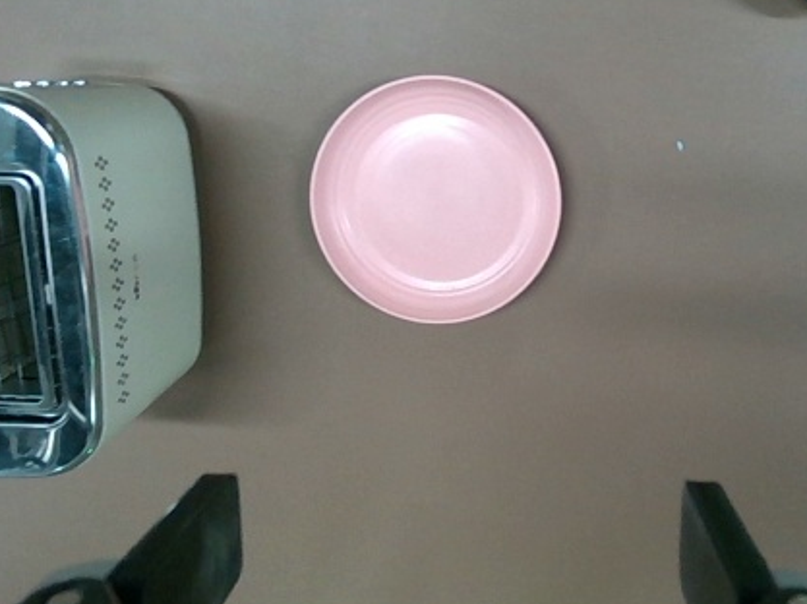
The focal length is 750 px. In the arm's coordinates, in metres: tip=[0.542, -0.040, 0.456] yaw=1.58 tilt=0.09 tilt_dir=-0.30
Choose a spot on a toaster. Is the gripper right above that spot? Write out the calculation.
Toaster: at (53, 182)
Where the gripper would land: (512, 217)
Gap right in the image ≈ -0.266 m
Gap up in the image ≈ 0.051 m
Image right, in the arm's axes = (cos(yaw), sin(yaw)) = (cos(1.58), sin(1.58)) = (-0.009, 1.000)
Image up, in the arm's axes = (-sin(yaw), cos(yaw)) = (-1.000, -0.009)
Move = gap right × image right + gap up × image up = -0.266 × (-0.009, 1.000) + 0.051 × (-1.000, -0.009) = (-0.049, -0.266) m
Target = tip + move = (0.542, -0.040) + (-0.049, -0.266) = (0.493, -0.306) m
Distance to move = √((-0.049)² + (-0.266)²) = 0.270 m
Lined up (within 0.02 m)? 0.270 ≥ 0.02, so no
